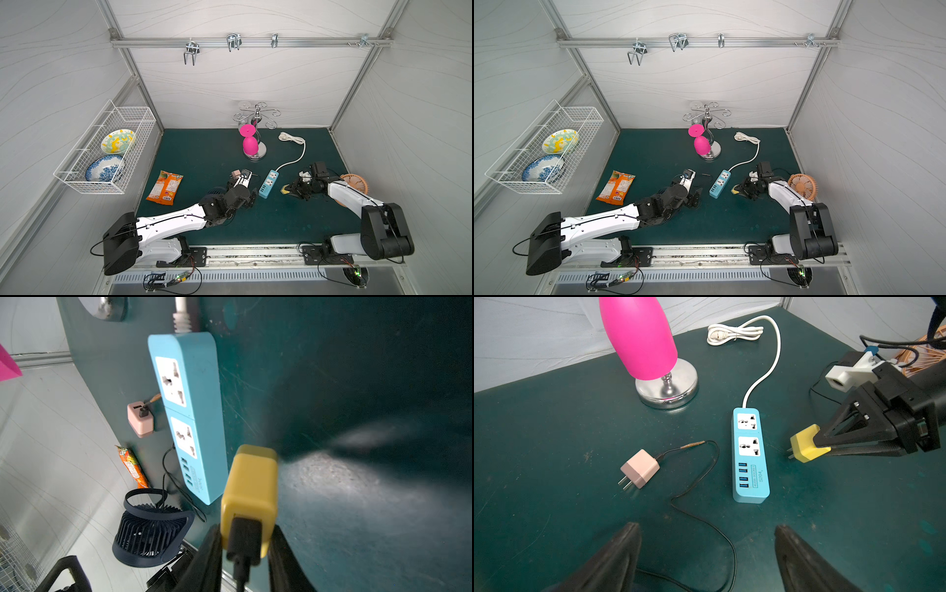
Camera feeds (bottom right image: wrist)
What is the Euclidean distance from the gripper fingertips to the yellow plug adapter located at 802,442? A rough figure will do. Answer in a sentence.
The yellow plug adapter located at 802,442 is located 9 inches from the end effector's fingertips.
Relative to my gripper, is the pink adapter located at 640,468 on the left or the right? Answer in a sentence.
The lateral correction needed for the pink adapter located at 640,468 is to the left.
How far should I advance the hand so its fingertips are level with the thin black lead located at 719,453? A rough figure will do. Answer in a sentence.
The remaining forward travel before the fingers are even with the thin black lead located at 719,453 is 8 inches.
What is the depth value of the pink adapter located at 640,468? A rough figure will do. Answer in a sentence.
Seen from the camera, the pink adapter located at 640,468 lies at a depth of 10 inches.
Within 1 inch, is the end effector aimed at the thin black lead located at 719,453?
no
